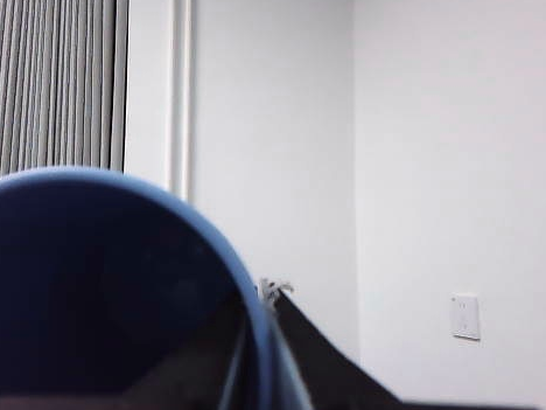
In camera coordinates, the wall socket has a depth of 123 centimetres.
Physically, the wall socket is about 11 centimetres in length.
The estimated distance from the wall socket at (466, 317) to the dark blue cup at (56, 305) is 122 centimetres.
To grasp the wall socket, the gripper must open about 7 centimetres.
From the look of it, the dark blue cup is 16 centimetres from the camera.
